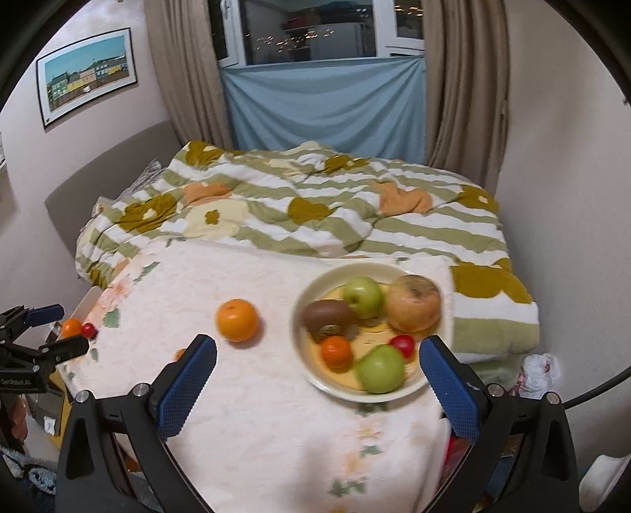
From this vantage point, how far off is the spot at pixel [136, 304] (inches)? 14.4 in
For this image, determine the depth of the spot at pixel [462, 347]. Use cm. 40.8 cm
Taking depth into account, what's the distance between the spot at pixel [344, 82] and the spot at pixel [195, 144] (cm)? 93.3 cm
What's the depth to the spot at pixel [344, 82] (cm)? 111.0 cm
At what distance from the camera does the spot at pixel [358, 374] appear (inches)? 9.2 in
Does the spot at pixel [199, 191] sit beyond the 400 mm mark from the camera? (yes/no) yes
